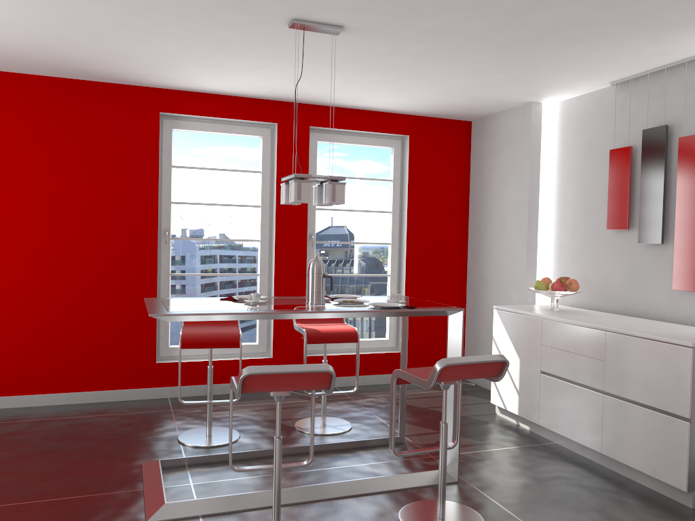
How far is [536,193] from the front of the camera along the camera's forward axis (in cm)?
520

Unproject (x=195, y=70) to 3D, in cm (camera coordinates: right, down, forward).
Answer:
(-113, -141, 446)

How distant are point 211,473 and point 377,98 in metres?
3.30

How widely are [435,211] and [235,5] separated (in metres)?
3.23

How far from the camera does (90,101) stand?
4821 millimetres

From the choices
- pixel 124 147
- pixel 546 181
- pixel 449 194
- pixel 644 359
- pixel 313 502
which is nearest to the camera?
pixel 313 502

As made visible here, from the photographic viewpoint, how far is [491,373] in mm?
2845

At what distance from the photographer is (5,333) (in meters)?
4.68

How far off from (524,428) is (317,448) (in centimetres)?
164

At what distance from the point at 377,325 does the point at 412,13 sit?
330cm

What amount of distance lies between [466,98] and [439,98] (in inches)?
9.0

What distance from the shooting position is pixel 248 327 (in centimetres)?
546

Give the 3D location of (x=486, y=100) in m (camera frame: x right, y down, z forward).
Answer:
(1.19, -1.37, 5.13)

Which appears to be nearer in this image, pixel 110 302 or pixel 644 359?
pixel 644 359

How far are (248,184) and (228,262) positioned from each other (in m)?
0.72

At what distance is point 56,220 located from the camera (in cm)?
477

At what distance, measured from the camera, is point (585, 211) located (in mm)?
4825

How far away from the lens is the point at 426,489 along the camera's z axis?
3339mm

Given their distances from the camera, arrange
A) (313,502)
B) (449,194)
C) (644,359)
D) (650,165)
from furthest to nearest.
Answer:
(449,194) → (650,165) → (644,359) → (313,502)

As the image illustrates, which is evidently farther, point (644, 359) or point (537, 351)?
point (537, 351)

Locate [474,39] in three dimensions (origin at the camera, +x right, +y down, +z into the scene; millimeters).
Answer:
(761, -1332, 3618)

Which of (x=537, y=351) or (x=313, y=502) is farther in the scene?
(x=537, y=351)

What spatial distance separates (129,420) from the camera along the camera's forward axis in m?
4.46
